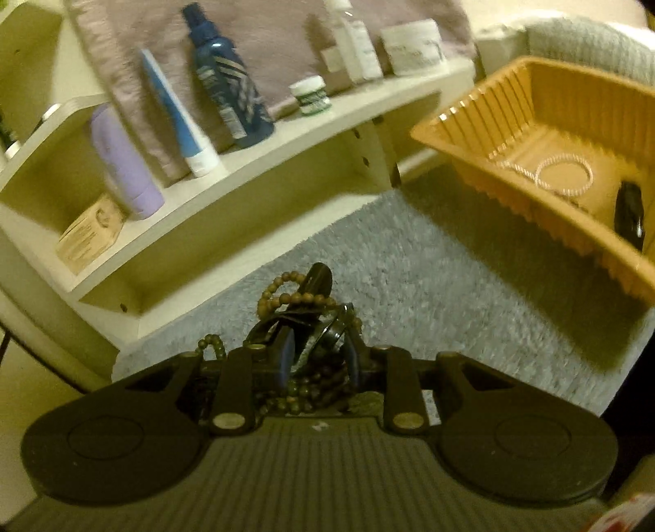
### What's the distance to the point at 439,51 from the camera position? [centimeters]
23.7 cm

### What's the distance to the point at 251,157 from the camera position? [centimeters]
23.2 cm

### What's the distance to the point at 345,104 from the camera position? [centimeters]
25.0 cm

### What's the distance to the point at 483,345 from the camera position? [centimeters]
15.0 cm

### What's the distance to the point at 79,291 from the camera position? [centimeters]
21.4 cm

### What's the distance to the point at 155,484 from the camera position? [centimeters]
3.7 cm

